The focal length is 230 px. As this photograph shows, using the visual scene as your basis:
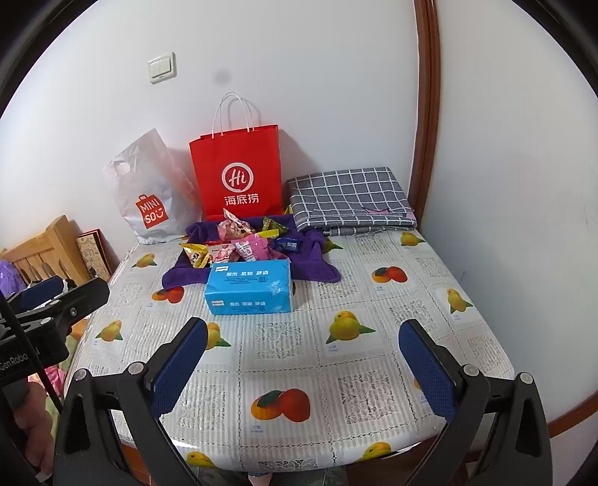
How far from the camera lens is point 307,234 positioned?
1.873 feet

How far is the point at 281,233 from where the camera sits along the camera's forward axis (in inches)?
23.87

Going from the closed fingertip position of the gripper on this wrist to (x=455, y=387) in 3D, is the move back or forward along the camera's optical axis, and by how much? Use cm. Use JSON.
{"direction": "back", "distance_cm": 7.3}

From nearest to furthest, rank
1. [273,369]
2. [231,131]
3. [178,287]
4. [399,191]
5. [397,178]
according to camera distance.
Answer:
1. [273,369]
2. [178,287]
3. [231,131]
4. [399,191]
5. [397,178]

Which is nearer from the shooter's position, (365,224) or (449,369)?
(449,369)

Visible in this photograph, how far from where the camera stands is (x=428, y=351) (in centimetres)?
7.9

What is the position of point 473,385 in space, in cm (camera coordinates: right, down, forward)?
(5.9, 4.6, 5.4)

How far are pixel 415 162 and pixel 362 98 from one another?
0.954ft

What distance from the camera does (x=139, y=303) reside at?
42.1 centimetres

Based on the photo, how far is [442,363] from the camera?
0.069 m

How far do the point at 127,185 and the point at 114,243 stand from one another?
0.458m

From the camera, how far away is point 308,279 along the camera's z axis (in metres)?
0.479

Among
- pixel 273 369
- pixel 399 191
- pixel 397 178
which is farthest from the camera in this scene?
pixel 397 178

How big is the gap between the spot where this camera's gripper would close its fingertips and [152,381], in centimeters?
8.9

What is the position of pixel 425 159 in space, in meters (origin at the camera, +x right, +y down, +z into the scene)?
(0.412, -0.321, 0.654)

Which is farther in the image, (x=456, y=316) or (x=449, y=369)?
(x=456, y=316)

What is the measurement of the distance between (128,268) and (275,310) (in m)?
0.459

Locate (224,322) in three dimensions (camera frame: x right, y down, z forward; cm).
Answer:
(-14.7, 12.6, 39.7)

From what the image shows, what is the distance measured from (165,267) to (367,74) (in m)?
0.789

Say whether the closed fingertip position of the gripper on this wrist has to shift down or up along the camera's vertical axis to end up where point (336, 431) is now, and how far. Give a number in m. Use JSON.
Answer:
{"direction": "down", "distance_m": 0.202}

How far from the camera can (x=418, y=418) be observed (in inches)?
9.35

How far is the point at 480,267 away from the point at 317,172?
22.56 inches

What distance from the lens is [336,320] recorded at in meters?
0.395

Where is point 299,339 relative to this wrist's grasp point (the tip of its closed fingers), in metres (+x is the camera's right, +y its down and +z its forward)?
(-0.008, 0.105, 0.236)

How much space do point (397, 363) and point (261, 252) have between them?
33.7cm

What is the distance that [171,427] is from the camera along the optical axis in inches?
8.92
